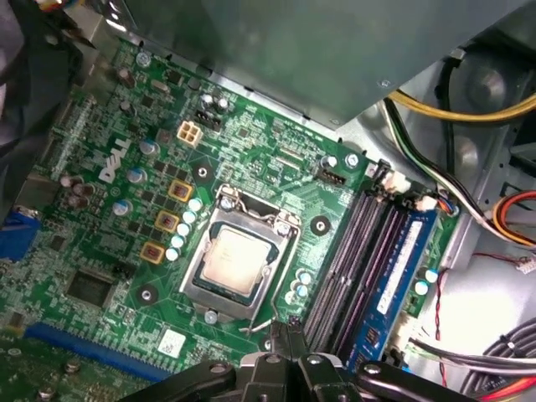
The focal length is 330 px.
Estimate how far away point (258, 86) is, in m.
0.192
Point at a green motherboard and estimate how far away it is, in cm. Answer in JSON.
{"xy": [260, 138], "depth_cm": 19.4}
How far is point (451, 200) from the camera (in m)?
0.199
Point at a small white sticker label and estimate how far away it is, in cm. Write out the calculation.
Location: (169, 343)
Opposite edges: (166, 355), (175, 332)
Span in pixels = sqrt((175 - 166)^2 + (355 - 332)^2) = 25 px
Actual span: about 1.4 cm
Depth = focal length * actual span / span in pixels = 330 * 1.4 / 25 = 18.5 cm
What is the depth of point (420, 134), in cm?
21.6
